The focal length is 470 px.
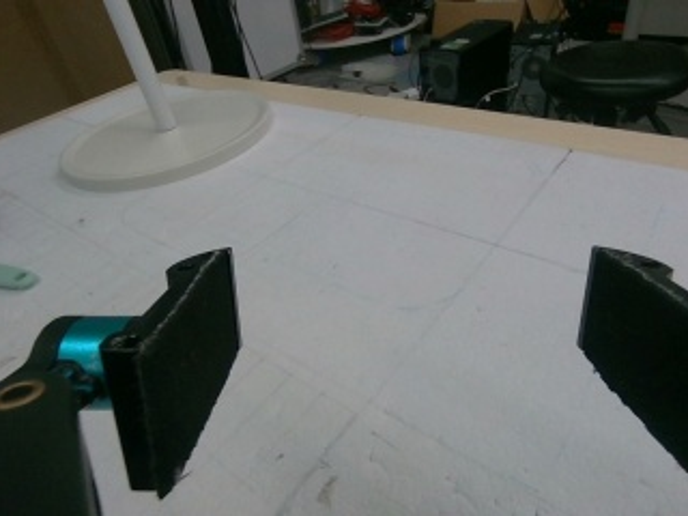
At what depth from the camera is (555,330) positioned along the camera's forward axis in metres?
0.214

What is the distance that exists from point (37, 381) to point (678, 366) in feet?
0.312

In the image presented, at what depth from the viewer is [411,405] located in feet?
0.642

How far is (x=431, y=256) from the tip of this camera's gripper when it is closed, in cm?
16.2

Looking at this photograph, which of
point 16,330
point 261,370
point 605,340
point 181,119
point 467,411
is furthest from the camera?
point 181,119

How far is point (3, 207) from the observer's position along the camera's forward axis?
1.366ft

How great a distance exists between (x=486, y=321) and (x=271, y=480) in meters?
0.120

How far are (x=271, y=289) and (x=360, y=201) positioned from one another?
3.89 inches

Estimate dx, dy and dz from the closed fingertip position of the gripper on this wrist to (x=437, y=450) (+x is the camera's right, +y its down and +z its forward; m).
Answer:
(0.023, 0.068, 0.066)

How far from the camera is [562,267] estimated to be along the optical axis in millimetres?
245

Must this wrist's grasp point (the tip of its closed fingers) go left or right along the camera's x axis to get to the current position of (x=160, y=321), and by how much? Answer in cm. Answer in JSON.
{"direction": "left", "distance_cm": 4.1}

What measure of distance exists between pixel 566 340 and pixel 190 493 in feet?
0.560

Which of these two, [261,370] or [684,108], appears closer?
[261,370]

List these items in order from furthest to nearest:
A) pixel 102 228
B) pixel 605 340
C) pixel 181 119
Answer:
pixel 181 119 > pixel 102 228 > pixel 605 340

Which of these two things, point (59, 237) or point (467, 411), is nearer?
point (467, 411)

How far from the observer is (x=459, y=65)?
1517mm

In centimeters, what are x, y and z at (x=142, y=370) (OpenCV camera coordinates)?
(-2.8, 1.6, 6.6)

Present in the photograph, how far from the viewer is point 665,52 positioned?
993mm

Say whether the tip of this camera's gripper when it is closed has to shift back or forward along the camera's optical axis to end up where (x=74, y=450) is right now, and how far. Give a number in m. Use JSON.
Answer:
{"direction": "back", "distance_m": 0.062}

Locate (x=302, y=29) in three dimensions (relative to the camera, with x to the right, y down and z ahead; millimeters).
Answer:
(-226, -1248, 2546)

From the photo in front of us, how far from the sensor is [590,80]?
0.953 meters

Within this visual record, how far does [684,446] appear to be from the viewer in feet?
0.237

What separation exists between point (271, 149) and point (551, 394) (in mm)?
320

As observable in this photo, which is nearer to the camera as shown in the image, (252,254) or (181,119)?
(252,254)

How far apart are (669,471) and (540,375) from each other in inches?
2.14

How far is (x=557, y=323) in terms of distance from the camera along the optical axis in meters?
0.216

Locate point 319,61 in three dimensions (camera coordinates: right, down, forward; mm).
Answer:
(-147, -1191, 2829)
